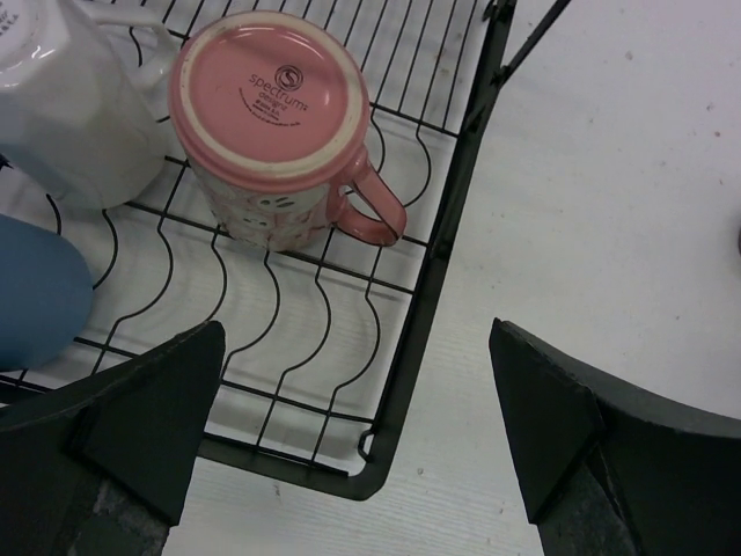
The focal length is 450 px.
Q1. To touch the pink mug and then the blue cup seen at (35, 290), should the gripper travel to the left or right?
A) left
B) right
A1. A

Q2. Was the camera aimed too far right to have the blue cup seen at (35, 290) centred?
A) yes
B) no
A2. A

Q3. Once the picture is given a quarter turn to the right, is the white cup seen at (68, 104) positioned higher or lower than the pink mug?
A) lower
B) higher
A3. B

